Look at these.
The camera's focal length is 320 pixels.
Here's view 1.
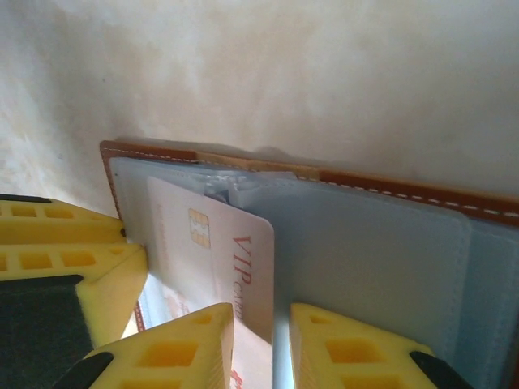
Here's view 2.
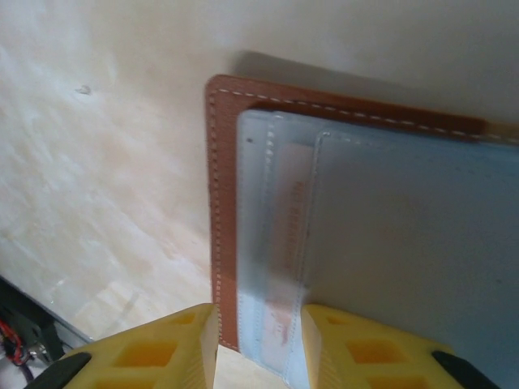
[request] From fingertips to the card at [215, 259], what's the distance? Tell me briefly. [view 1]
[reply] It measures 2.3cm.
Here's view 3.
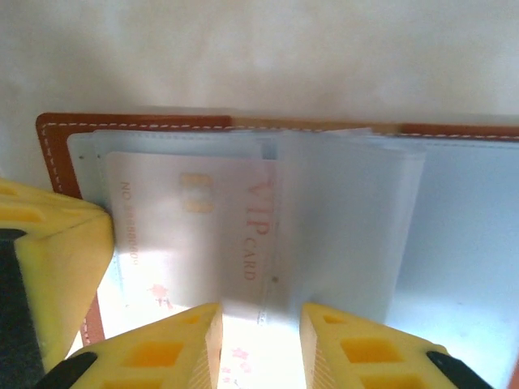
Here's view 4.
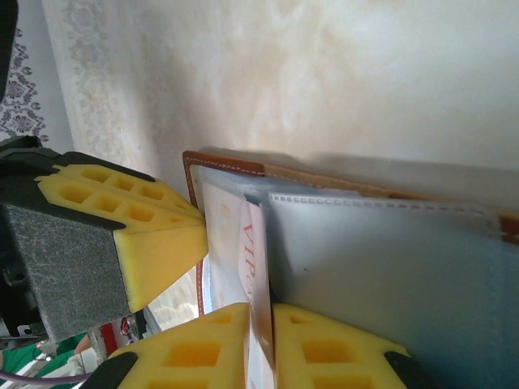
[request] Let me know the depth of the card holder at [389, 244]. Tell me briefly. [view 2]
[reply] 7.0cm from the camera.
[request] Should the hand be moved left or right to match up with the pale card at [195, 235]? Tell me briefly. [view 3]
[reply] Should be left.
